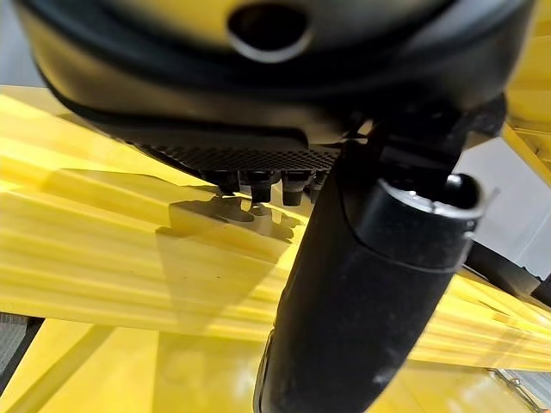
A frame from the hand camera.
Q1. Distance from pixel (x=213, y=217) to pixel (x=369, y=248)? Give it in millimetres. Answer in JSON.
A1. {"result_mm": 64}

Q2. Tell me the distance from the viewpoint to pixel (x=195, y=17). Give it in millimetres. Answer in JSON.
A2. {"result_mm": 41}

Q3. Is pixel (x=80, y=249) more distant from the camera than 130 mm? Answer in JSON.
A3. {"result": false}

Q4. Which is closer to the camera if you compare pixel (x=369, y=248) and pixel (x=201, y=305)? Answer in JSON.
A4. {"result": "pixel (x=369, y=248)"}

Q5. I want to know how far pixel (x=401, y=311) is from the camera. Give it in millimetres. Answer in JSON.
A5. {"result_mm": 62}

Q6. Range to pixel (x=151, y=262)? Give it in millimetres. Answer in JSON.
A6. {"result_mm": 90}

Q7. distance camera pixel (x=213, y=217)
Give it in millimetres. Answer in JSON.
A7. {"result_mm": 102}

